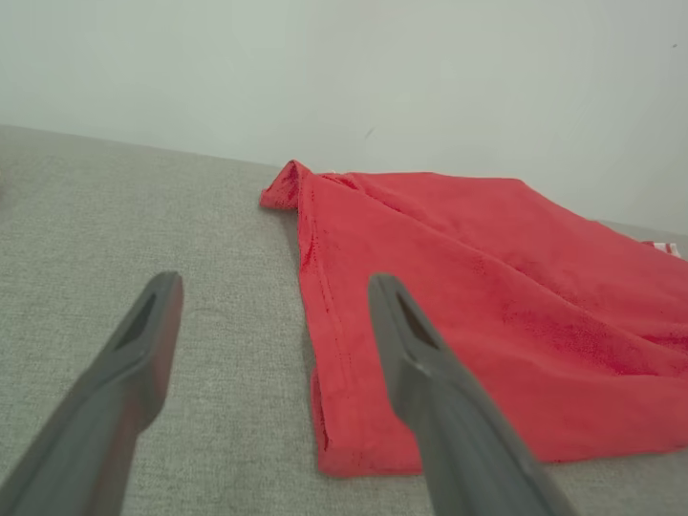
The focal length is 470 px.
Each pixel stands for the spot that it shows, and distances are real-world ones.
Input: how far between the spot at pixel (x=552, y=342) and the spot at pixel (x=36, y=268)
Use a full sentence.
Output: The spot at pixel (x=36, y=268) lies at a distance from the spot at pixel (x=552, y=342) of about 12.0 inches.
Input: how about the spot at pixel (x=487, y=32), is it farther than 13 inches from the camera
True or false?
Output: true
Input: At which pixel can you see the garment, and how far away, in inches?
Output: (x=505, y=331), 11.6 inches
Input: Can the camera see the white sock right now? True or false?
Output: false
